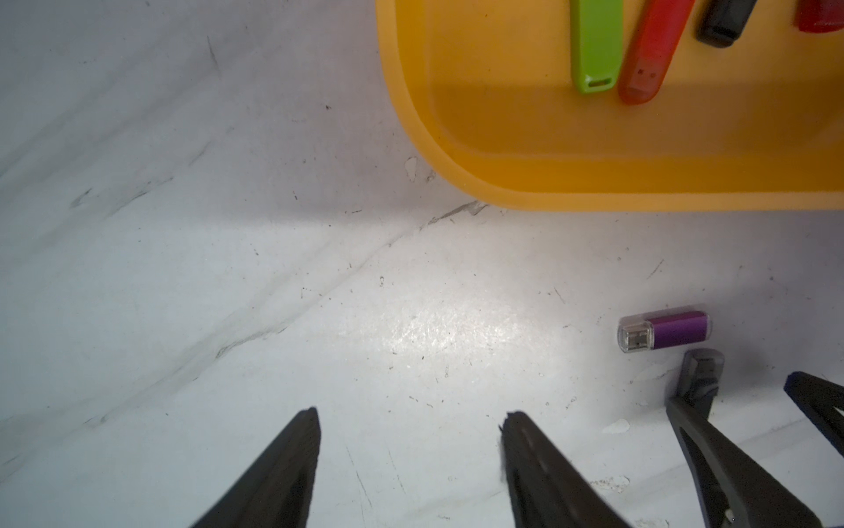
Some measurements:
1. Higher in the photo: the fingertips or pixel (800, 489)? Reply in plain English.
In the photo, the fingertips appear higher than pixel (800, 489).
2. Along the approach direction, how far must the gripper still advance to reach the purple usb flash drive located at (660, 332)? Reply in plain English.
About 0.074 metres.
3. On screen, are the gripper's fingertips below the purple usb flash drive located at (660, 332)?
Yes.
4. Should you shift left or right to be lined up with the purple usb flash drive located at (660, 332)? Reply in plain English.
Right, I think.
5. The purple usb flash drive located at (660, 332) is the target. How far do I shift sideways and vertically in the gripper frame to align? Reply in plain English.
Go 0.142 metres right and 0.025 metres down.
